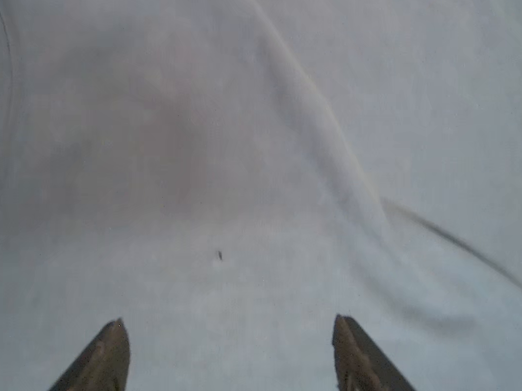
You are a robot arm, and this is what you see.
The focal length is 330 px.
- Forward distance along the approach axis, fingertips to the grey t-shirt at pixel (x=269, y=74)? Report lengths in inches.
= 5.7
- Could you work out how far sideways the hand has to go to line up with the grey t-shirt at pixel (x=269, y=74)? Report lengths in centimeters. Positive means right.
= 2.6
